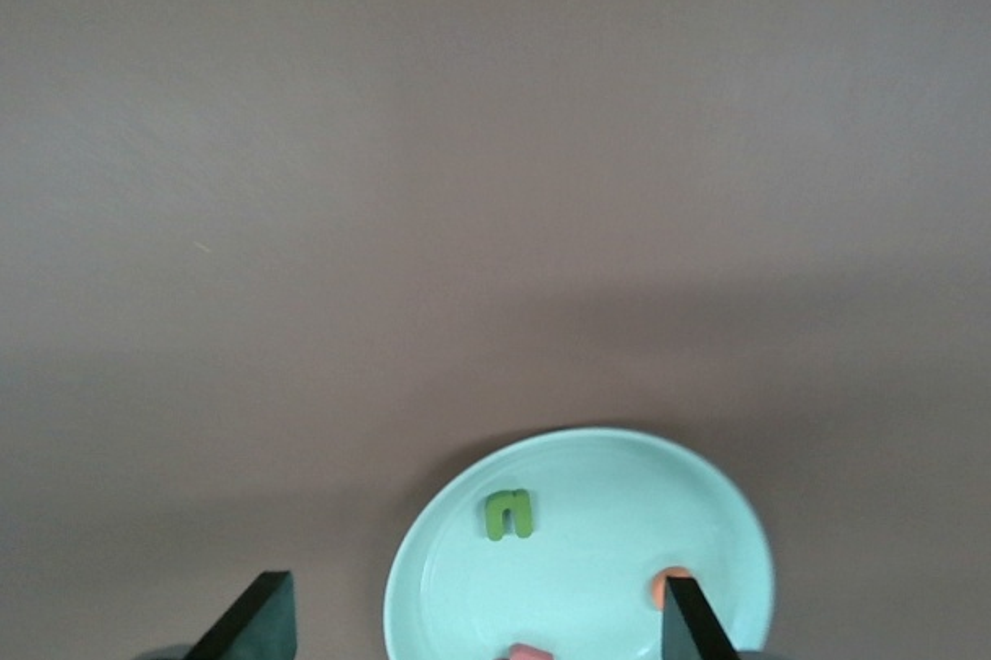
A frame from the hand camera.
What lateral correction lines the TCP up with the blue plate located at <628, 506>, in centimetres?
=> right by 6.6
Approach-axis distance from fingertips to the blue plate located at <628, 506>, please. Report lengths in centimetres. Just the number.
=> 16.2
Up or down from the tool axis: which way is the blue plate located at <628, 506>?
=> down
